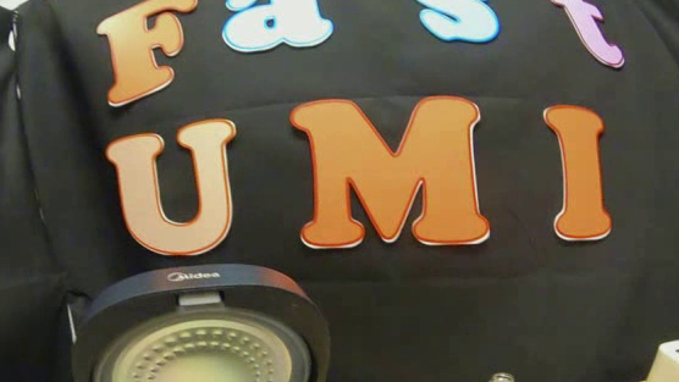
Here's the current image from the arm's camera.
Query: From the camera, how far is pixel (x=105, y=261)?
1) 86 centimetres
2) 57 centimetres
Result: 1
Query: distance from camera to pixel (x=320, y=275)?
1) 74 centimetres
2) 119 centimetres
3) 189 centimetres
4) 47 centimetres
Result: 1
Query: Pixel (x=463, y=267): less than 100 centimetres from camera?
1) Yes
2) No
Result: 1
Query: Distance between pixel (x=163, y=110) and pixel (x=105, y=261) please
1) 303 centimetres
2) 88 centimetres
3) 163 centimetres
4) 47 centimetres
Result: 4
